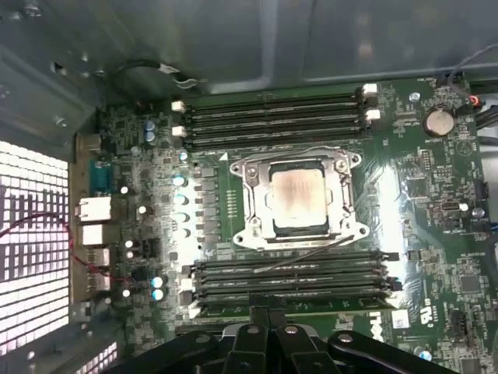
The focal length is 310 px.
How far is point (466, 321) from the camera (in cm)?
22.6
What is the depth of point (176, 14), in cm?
16.6
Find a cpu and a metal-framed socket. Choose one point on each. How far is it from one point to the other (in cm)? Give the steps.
Cpu: at (296, 198), depth ≈ 23.7 cm
Metal-framed socket: at (252, 203), depth ≈ 24.2 cm
Difference across the image ≈ 3.4 cm
Depth difference = 24.2 - 23.7 = 0.5 cm
Total distance = √(difference across the image² + depth difference²) = √(3.4² + 0.5²) = 3.4 cm
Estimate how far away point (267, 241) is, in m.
0.240
